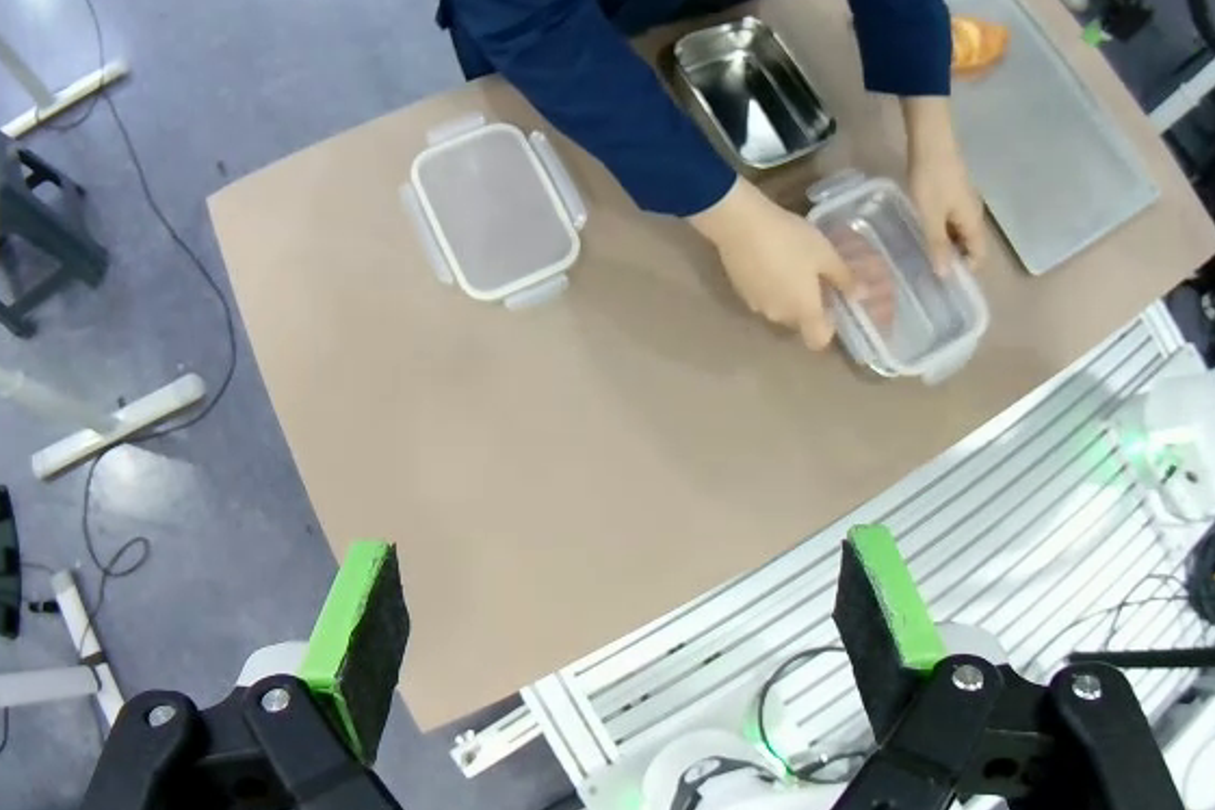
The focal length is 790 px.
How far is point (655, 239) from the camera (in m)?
0.804
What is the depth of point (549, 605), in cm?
68.2
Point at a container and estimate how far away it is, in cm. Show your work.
Position in the image: (494, 204)
Edge pixels: (423, 243), (572, 179)
Span in the image = √((572 − 423)² + (243 − 179)²) = 162 px
True span ≈ 16.7 cm
Distance = focal length × true span / span in the image = 790 × 16.7 / 162 = 81.4 cm
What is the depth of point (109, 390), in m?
1.562
